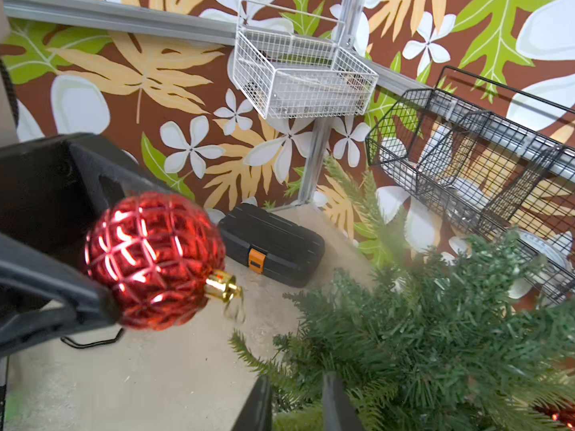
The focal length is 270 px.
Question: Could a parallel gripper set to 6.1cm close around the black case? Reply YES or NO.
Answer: NO

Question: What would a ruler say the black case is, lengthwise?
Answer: around 24.3cm

